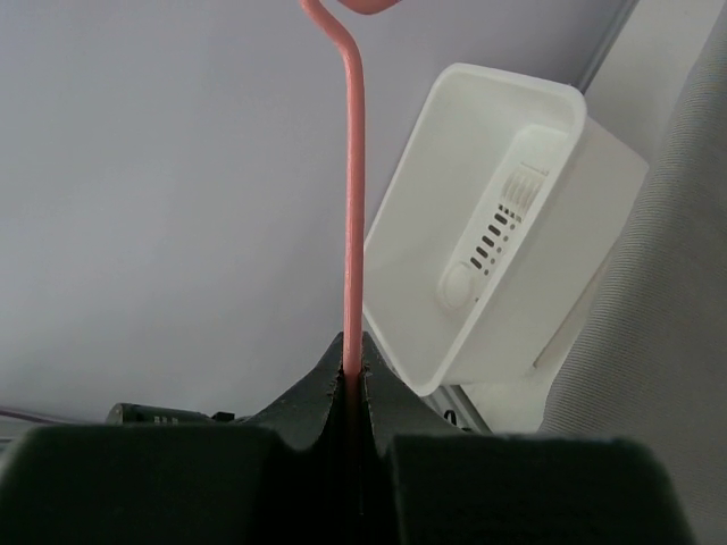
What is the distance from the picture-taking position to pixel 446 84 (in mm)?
577

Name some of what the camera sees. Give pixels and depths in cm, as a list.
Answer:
- white bin (420, 261): 70.4 cm

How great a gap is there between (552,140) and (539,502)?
24.84 inches

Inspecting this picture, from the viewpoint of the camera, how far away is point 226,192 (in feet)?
1.901

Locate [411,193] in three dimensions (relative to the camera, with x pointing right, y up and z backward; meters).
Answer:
(0.070, 0.120, -0.645)

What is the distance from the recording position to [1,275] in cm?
54.7

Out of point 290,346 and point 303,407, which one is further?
point 290,346

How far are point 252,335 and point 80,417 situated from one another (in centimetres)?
29.8

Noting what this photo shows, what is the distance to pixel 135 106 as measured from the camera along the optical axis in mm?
497

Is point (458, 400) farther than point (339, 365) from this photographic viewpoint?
Yes

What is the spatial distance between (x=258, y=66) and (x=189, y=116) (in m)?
0.100

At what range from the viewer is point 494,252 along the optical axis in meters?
0.633

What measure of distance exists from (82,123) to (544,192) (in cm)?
49.3

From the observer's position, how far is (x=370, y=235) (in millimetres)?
660

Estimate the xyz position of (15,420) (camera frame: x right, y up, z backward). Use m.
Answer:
(-0.511, -0.212, -0.645)

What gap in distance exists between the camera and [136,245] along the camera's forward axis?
0.580 meters

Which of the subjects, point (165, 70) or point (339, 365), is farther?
point (165, 70)

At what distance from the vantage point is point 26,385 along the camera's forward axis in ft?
2.087
